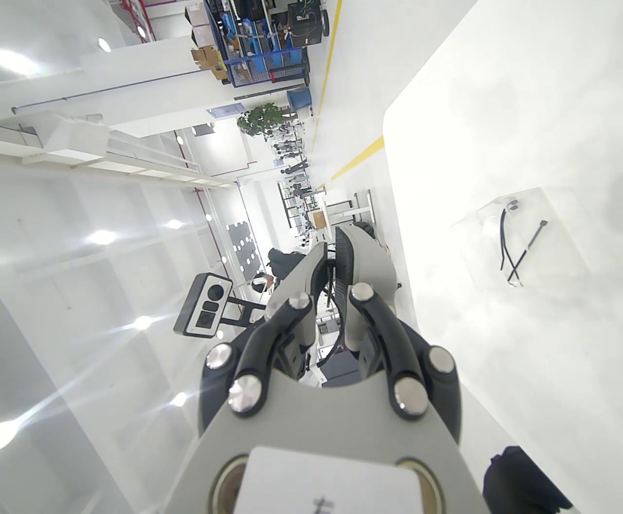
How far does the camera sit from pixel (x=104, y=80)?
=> ~383.9 cm.
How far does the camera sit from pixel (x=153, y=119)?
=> ~409.1 cm.
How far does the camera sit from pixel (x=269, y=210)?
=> ~704.6 cm.
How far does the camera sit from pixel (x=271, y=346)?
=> ~7.0 cm.
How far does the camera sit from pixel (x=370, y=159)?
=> ~249.2 cm.
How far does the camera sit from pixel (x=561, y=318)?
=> ~21.9 cm.
